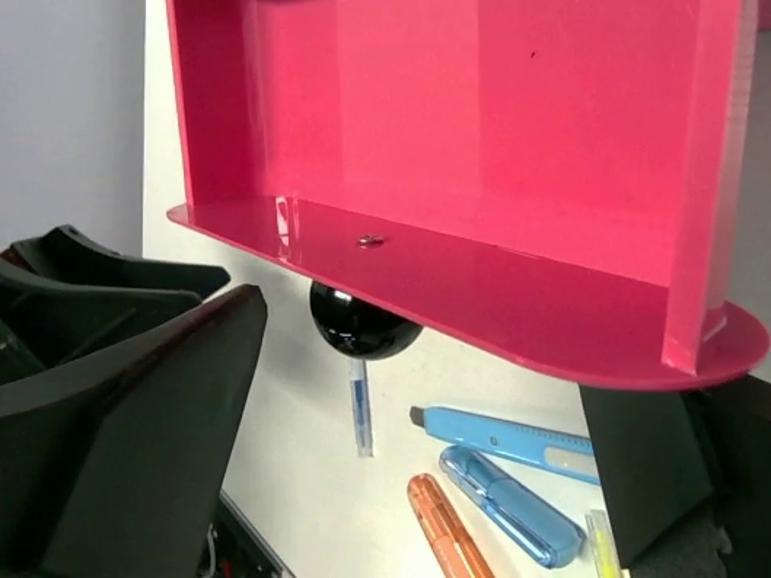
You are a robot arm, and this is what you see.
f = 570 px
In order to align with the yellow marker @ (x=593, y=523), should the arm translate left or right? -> right
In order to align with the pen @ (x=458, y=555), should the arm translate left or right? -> right
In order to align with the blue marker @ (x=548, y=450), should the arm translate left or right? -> right
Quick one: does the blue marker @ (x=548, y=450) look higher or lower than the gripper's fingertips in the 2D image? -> lower
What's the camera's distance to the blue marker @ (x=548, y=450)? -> roughly 269 millimeters
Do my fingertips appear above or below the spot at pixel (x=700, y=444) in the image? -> above
